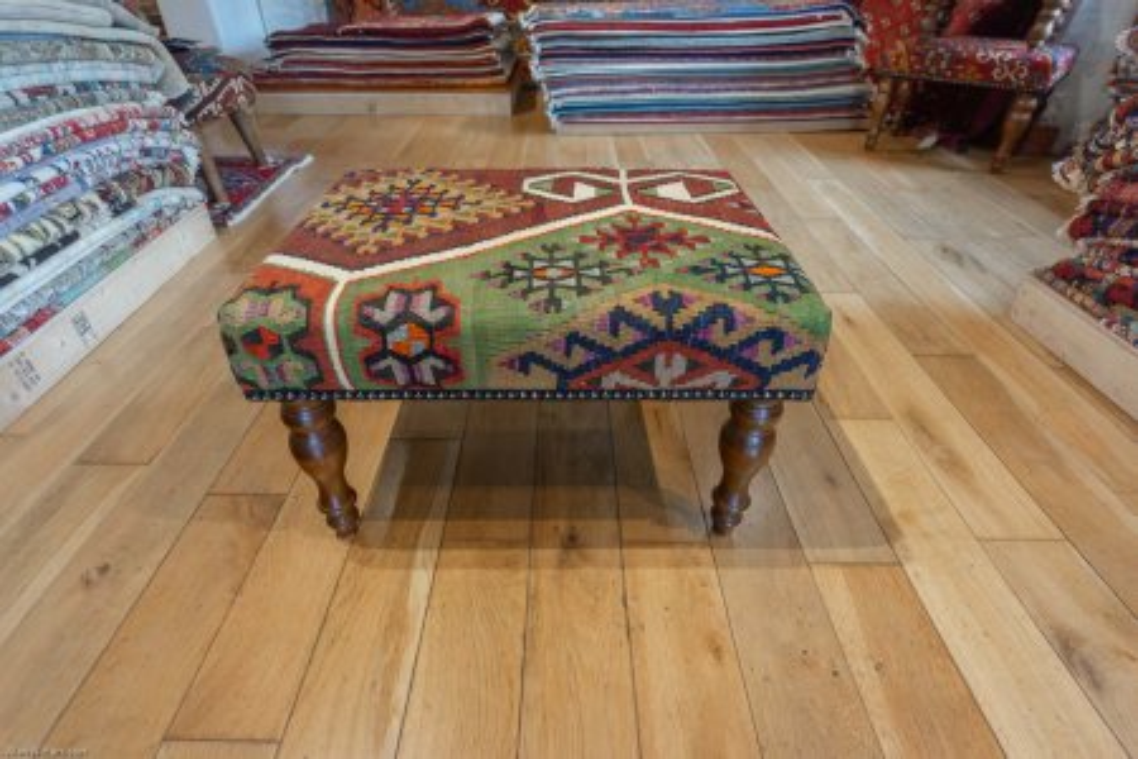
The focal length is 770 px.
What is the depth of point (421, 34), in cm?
324.5
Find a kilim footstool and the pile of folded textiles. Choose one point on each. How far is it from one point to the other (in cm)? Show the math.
Kilim footstool: pixel (527, 307), depth ~ 90.8 cm
Pile of folded textiles: pixel (390, 54), depth ~ 330.8 cm
Offset in the image plane ~ 149.3 cm
Depth offset = 330.8 - 90.8 = 240.0 cm
Straight-line distance = sqrt(offset in the image plane**2 + depth offset**2) = sqrt(149.3**2 + 240.0**2) = 282.6 cm
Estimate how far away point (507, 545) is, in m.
1.120
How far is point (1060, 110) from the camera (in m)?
2.618
